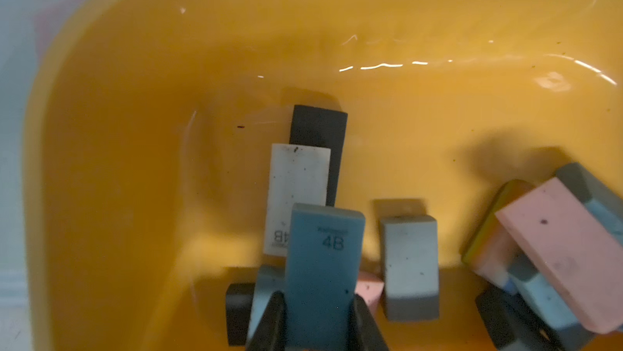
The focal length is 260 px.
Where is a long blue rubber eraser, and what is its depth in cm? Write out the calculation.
Location: (323, 261)
Edges: (285, 274), (355, 282)
Apparent size = √((355 − 285)² + (282 − 274)²) = 70 px
Actual size ≈ 2.2 cm
Depth = focal length × actual size ÷ apparent size = 260 × 2.2 ÷ 70 = 8.2 cm
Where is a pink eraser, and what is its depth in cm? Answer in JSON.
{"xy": [608, 290], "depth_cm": 9.0}
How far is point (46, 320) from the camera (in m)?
0.07
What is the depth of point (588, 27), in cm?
10.4
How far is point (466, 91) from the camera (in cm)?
12.5
